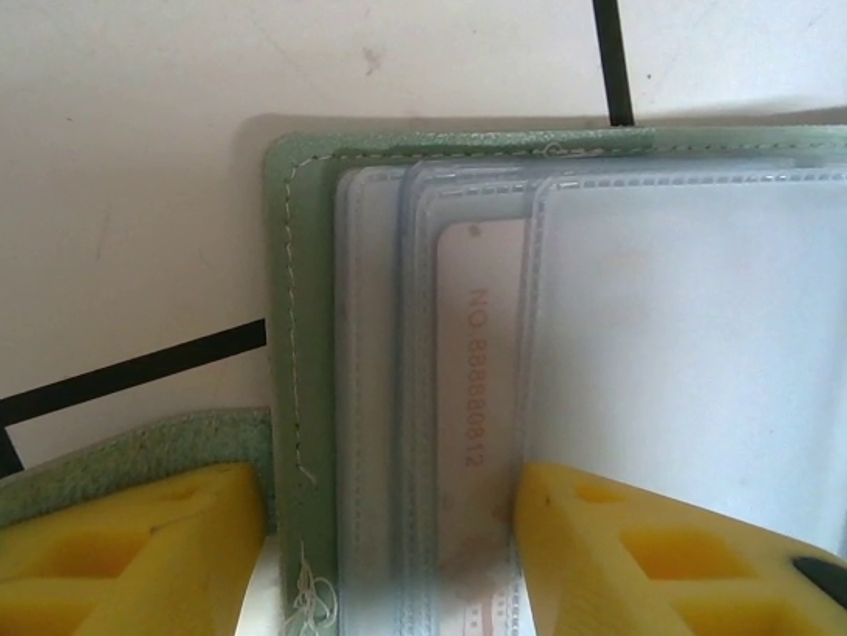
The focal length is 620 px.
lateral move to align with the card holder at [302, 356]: left by 1 centimetre
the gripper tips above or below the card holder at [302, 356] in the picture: below
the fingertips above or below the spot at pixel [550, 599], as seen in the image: above
